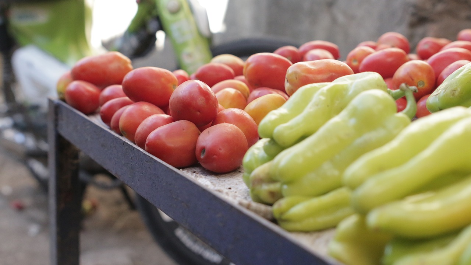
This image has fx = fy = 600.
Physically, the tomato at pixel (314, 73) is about 6.9 cm in length.
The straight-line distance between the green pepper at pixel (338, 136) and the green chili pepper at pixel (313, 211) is 6.3 cm.
